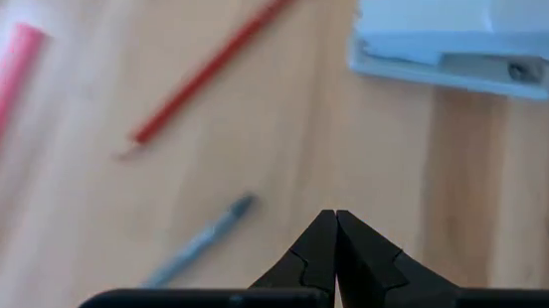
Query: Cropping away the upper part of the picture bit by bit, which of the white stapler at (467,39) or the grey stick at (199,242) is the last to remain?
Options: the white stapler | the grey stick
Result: the grey stick
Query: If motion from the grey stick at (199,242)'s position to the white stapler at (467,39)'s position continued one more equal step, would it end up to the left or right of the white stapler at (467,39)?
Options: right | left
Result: right
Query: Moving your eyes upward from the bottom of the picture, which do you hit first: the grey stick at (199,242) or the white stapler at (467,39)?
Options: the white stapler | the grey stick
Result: the grey stick
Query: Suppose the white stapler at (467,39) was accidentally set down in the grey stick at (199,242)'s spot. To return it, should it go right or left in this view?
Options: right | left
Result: right
